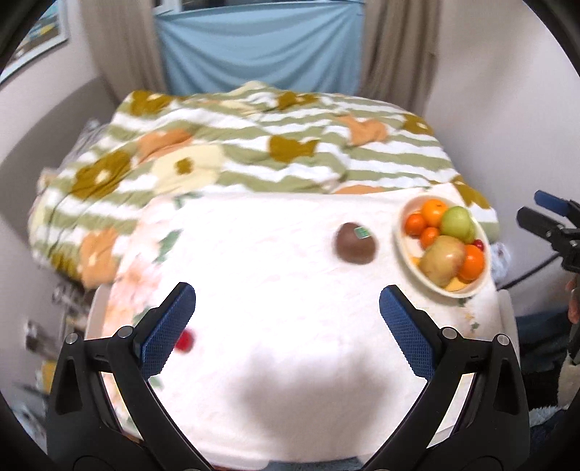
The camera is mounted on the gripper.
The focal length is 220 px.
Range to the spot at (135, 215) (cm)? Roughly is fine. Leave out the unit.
61
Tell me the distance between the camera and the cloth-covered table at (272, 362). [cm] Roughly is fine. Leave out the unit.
23
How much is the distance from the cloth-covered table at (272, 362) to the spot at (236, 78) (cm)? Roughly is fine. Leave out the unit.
155
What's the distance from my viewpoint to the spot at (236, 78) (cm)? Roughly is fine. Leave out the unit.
124
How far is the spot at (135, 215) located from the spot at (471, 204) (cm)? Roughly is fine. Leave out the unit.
104
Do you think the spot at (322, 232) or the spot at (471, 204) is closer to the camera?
spot at (322, 232)
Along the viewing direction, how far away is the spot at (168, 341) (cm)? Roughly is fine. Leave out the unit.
7
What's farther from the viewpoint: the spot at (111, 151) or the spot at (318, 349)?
spot at (111, 151)
